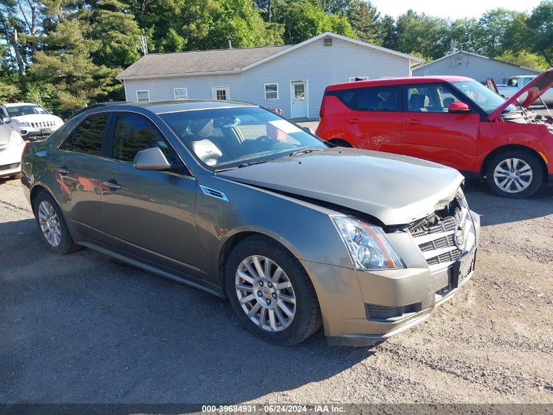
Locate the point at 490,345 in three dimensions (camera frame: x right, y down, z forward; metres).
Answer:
(1.47, 0.95, 3.02)

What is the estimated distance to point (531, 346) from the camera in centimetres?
299

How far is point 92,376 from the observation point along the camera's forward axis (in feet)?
9.58

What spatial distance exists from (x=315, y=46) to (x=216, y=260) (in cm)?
2649

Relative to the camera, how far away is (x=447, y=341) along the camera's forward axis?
310 cm

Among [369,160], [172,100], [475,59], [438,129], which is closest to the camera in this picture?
[369,160]

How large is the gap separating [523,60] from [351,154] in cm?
6508

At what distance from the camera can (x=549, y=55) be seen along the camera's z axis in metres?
54.0

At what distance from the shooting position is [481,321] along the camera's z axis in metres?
3.33

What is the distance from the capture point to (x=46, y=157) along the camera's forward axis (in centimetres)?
503

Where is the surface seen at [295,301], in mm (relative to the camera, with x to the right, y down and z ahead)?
(128, 624, 2906)

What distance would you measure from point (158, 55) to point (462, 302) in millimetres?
32336

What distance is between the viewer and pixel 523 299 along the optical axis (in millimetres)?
3631

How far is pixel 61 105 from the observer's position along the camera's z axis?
34169mm

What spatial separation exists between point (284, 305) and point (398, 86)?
18.5 feet

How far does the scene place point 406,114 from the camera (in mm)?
7381

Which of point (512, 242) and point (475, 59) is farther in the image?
point (475, 59)

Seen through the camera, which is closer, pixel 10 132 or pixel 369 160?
pixel 369 160

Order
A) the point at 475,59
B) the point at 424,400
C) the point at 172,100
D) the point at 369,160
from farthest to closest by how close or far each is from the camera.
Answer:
the point at 475,59 > the point at 172,100 > the point at 369,160 > the point at 424,400

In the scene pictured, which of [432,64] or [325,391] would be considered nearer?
[325,391]

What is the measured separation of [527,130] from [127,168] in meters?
5.68

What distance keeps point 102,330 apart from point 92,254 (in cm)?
190

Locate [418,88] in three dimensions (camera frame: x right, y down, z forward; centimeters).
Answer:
(237, -198, 734)
